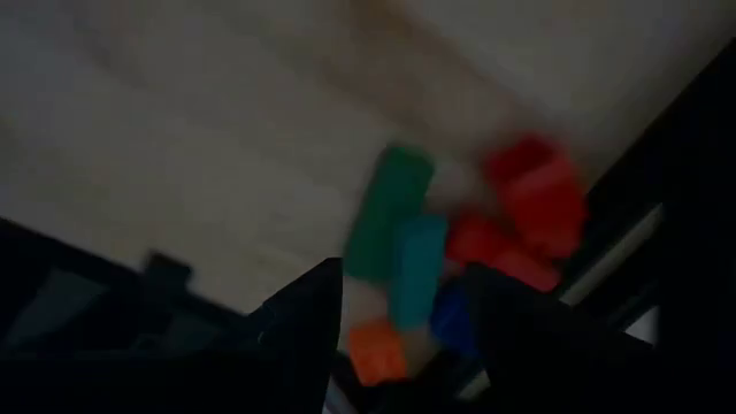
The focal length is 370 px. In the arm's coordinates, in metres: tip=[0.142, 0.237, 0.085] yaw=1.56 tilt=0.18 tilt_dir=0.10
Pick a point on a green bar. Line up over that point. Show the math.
Green bar: pixel (390, 207)
Where the gripper would land: (389, 160)
Gap right in the picture ~ 0.000 m
Gap up in the picture ~ -0.023 m
Picture right, in the arm's axes = (cos(yaw), sin(yaw)) = (cos(1.56), sin(1.56)) = (0.011, 1.000)
Picture up, in the arm's axes = (-sin(yaw), cos(yaw)) = (-1.000, 0.011)
Move = gap right * picture right + gap up * picture up = 0.000 * (0.011, 1.000) + (-0.023) * (-1.000, 0.011) = (0.023, 0.000) m
Goal = tip + move = (0.142, 0.237) + (0.023, 0.000) = (0.165, 0.237) m
Distance to move = sqrt(0.023**2 + 0.000**2) = 0.023 m
Lined up to begin with (within 0.02 m)? 0.023 >= 0.02, so no
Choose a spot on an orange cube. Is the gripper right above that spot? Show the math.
Orange cube: pixel (376, 350)
Where the gripper would land: (389, 160)
Gap right in the picture ~ -0.006 m
Gap up in the picture ~ -0.115 m
Picture right, in the arm's axes = (cos(yaw), sin(yaw)) = (cos(1.56), sin(1.56)) = (0.011, 1.000)
Picture up, in the arm's axes = (-sin(yaw), cos(yaw)) = (-1.000, 0.011)
Move = gap right * picture right + gap up * picture up = -0.006 * (0.011, 1.000) + (-0.115) * (-1.000, 0.011) = (0.115, -0.007) m
Goal = tip + move = (0.142, 0.237) + (0.115, -0.007) = (0.257, 0.230) m
Distance to move = sqrt(0.115**2 + (-0.007)**2) = 0.115 m
Lined up (within 0.02 m)? 0.115 >= 0.02, so no
